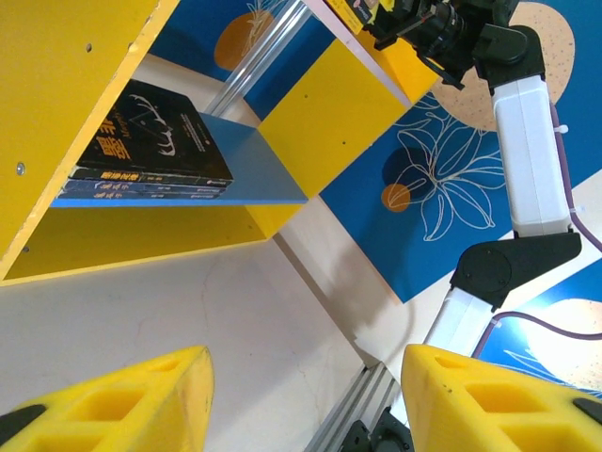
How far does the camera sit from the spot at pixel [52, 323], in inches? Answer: 15.4 inches
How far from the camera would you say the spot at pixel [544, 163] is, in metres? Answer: 0.416 metres
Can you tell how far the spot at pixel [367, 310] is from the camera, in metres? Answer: 0.842 metres
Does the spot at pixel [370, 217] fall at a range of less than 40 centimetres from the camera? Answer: no
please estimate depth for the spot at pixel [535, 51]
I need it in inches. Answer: 16.3 inches
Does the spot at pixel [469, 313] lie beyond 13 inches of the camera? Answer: yes
